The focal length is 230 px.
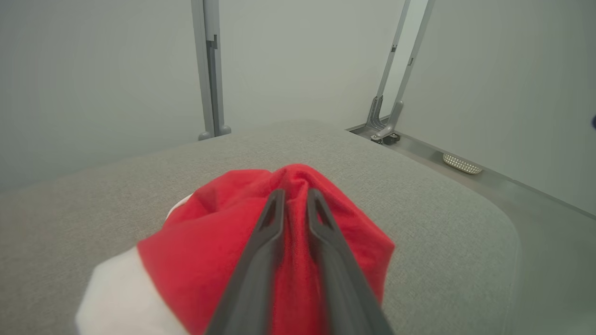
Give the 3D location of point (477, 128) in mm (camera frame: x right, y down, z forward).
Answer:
(718, -156, 918)

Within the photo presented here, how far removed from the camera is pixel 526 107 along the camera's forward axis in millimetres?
787

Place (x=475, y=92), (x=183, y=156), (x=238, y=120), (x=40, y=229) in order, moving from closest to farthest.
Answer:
(x=40, y=229)
(x=183, y=156)
(x=238, y=120)
(x=475, y=92)

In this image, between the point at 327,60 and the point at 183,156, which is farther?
the point at 327,60

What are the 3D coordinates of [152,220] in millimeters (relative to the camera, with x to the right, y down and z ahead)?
(-141, 52, 221)

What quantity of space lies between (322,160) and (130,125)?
491 millimetres

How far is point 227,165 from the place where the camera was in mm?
324

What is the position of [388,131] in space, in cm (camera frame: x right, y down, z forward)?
(46.5, -18.7, 120.6)

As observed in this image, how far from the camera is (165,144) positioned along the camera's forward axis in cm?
64.3

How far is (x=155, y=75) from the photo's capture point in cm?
55.1

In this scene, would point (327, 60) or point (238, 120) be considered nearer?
point (238, 120)

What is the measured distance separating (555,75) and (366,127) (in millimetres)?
775

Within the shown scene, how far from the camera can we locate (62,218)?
0.210 metres

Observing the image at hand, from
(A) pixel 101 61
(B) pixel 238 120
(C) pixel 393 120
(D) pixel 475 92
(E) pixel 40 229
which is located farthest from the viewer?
(C) pixel 393 120

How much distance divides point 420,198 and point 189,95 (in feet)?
1.972

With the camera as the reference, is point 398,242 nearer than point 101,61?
Yes

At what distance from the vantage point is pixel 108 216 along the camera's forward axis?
0.219m

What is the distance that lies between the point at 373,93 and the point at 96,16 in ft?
3.807

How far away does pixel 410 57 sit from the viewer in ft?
3.438

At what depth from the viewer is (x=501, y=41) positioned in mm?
794

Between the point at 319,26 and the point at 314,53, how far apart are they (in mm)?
85

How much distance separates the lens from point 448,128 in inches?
39.33

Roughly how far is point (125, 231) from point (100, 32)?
46.4cm
